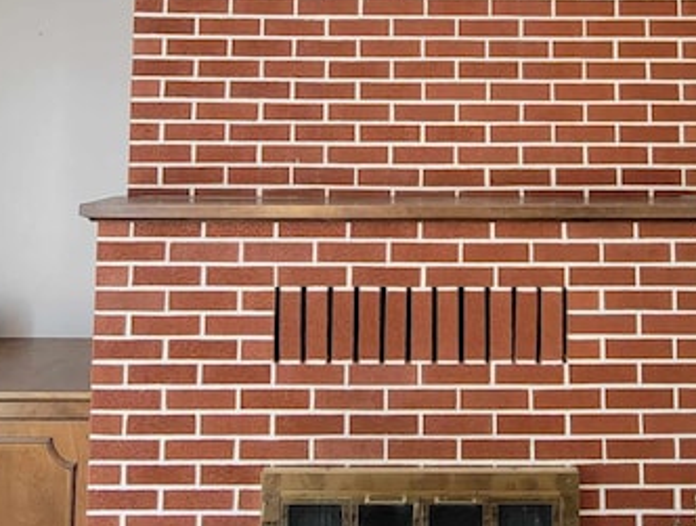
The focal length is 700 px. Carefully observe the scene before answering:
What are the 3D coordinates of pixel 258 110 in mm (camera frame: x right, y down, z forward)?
(-240, -429, 1984)

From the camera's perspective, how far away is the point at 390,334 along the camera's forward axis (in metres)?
1.82

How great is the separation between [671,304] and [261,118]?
1.22 m

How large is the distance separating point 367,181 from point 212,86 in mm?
505

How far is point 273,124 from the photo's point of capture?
1.98 m

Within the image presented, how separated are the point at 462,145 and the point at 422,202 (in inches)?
9.4

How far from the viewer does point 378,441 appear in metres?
1.82

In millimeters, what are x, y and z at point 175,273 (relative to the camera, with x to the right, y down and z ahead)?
(-435, 25, 1873)

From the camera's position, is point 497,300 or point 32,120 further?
point 32,120

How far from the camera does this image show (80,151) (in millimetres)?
2582

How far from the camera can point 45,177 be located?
2597 millimetres

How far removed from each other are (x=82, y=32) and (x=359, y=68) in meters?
1.18

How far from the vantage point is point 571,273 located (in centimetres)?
176

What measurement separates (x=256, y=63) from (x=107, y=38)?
34.0 inches

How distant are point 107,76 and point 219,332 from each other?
1.21 m

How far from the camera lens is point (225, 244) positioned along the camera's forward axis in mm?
1854

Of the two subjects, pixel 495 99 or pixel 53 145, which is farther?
pixel 53 145

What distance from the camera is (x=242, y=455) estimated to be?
1859 mm

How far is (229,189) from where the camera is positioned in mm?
1992

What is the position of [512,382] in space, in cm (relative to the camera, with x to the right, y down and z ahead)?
(43, 31, 178)

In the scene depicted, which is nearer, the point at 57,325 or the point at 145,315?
the point at 145,315
